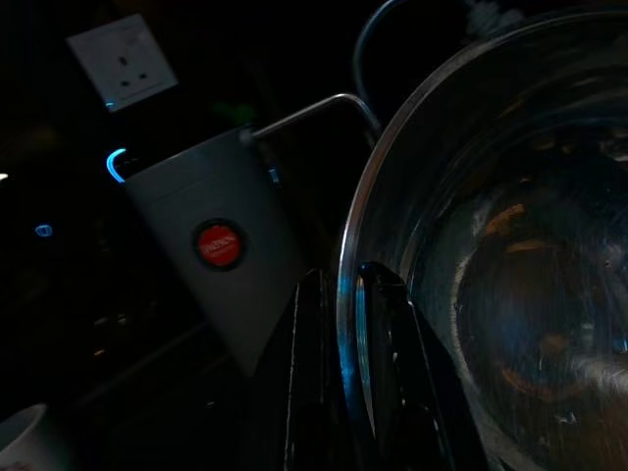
Prompt: What's the depth of the point at (549, 448) in this frame? [inches] Leave out the unit.
Response: 4.7

Prompt: The point at (148, 44): how much farther than the steel bowl at (510, 274)? [inches] Leave out the unit.
Response: 10.7

Prompt: Which is the more faraway one, the point at (30, 429) or the point at (446, 115)?
Response: point at (30, 429)

